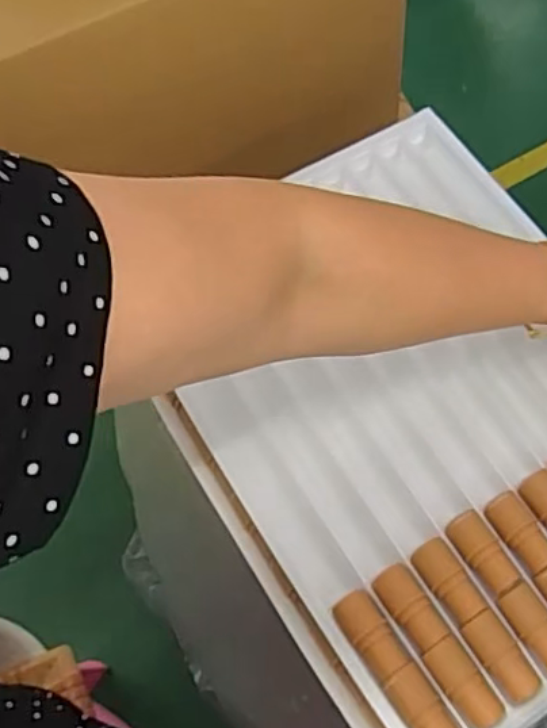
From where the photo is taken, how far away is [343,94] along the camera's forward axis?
75.5cm

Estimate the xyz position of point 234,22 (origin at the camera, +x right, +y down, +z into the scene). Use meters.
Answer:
(-0.025, -0.289, 0.699)

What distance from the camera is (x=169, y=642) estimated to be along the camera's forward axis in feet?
3.25

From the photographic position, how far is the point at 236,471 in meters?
0.54

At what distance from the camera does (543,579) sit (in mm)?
459

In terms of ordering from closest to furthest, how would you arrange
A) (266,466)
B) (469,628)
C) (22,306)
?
(22,306)
(469,628)
(266,466)

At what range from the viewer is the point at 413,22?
1.58 m

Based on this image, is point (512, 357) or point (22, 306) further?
point (512, 357)

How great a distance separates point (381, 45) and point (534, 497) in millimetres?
464

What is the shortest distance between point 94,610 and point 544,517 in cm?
72.5

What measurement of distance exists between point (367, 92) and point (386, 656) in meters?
0.54

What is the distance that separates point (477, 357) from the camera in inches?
22.08

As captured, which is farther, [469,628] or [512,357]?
[512,357]

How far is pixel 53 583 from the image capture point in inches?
41.99

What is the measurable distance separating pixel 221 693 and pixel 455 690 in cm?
47.1

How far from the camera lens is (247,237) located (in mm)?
303

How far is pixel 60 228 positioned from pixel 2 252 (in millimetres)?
24

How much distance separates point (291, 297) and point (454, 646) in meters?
0.26

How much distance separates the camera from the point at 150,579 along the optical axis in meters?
1.03

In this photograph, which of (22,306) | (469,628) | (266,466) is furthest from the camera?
(266,466)

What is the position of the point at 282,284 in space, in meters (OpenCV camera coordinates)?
(0.006, -0.031, 0.321)

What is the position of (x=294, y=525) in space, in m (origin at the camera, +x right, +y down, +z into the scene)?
(0.017, 0.113, 0.517)
